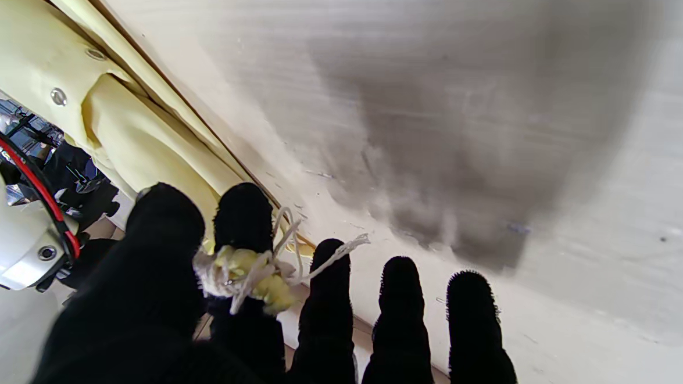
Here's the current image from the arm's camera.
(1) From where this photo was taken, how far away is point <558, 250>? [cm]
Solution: 11 centimetres
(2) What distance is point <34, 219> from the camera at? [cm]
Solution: 23 centimetres
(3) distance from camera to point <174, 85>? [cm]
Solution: 19 centimetres
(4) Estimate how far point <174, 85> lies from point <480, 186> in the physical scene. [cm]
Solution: 18 centimetres
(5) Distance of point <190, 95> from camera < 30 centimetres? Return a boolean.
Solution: true
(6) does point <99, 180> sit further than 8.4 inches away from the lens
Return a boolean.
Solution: true
